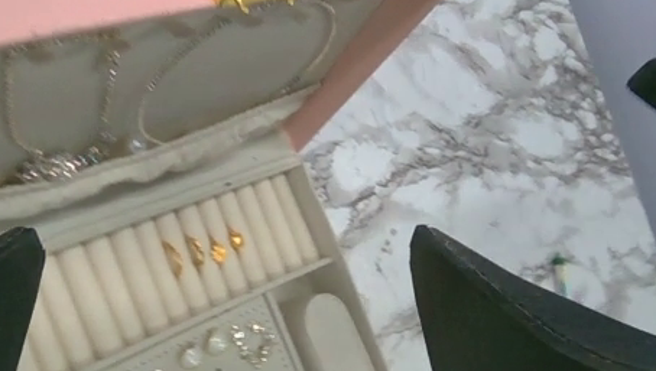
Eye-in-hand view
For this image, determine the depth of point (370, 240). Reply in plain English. Its depth is about 20.2 in.
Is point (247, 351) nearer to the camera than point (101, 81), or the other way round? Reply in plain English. Point (101, 81) is nearer the lens.
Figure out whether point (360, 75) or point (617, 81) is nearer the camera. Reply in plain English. Point (360, 75) is nearer.
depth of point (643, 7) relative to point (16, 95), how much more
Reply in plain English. by 21.7 in
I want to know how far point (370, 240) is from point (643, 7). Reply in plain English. Close to 18.6 in.
